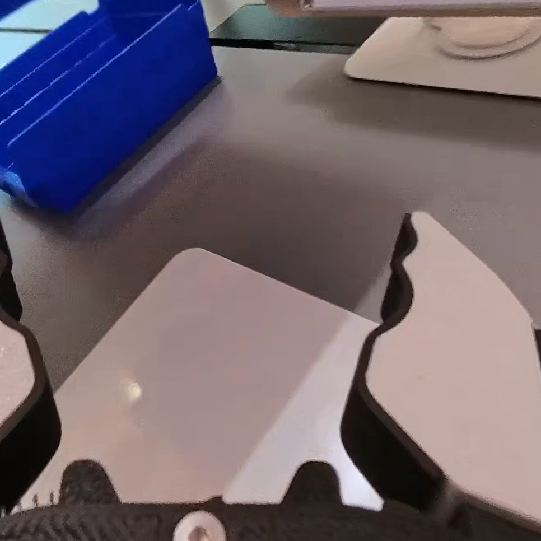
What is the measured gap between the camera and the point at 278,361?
0.291m

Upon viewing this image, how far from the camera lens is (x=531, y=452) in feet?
0.237

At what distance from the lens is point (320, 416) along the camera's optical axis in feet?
0.873

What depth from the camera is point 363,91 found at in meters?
0.442

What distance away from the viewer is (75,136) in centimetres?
41.3

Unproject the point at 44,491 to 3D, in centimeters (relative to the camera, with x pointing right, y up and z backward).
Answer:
(-14.2, -13.4, -27.4)

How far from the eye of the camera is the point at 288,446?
0.260 metres

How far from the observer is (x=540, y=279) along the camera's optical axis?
0.286 m

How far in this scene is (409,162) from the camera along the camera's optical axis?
1.211 feet

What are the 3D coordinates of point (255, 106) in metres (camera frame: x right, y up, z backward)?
(-0.021, 0.182, -0.478)

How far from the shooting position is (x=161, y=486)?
0.261 metres

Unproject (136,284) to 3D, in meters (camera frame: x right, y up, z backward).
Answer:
(-0.114, -0.009, -0.362)
